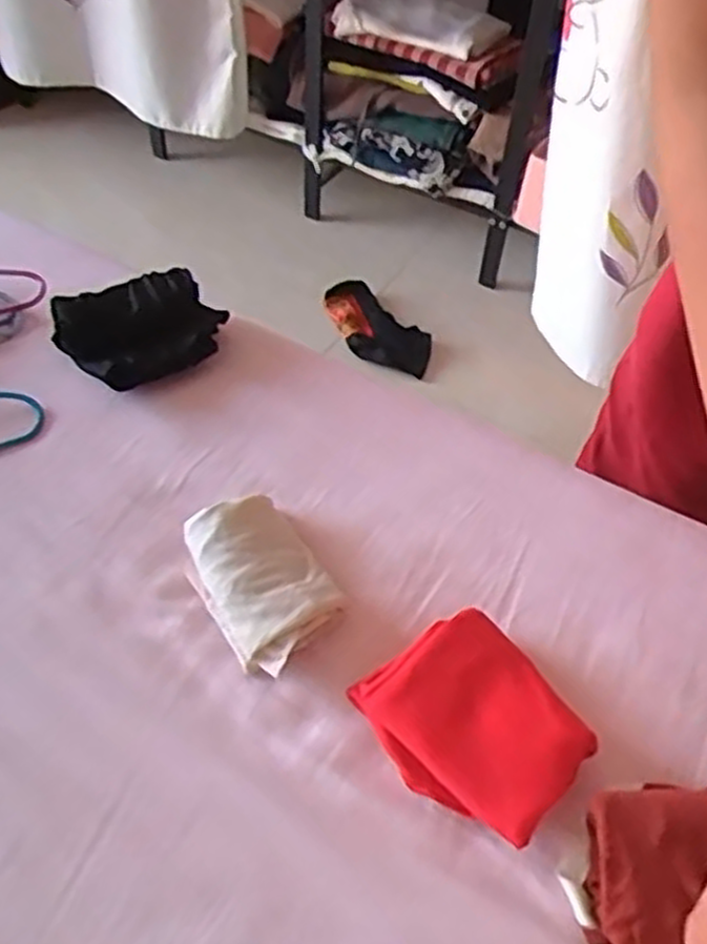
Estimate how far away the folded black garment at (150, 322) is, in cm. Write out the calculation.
Edges: (61, 352), (225, 311)
True size ≈ 11.8 cm
Apparent size = √((225 - 61)² + (352 - 311)²) = 169 px
Focal length ≈ 840 px
Distance = focal length × true size / apparent size = 840 × 11.8 / 169 = 58.7 cm
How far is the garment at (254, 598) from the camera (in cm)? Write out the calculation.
Edges: (206, 507), (299, 647)
True size ≈ 9.1 cm
Apparent size = √((299 - 206)² + (647 - 507)²) = 168 px
Distance = focal length × true size / apparent size = 840 × 9.1 / 168 = 45.5 cm
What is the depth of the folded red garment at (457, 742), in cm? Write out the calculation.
Edges: (375, 670), (528, 844)
True size ≈ 11.2 cm
Apparent size = √((528 - 375)² + (844 - 670)²) = 232 px
Distance = focal length × true size / apparent size = 840 × 11.2 / 232 = 40.6 cm
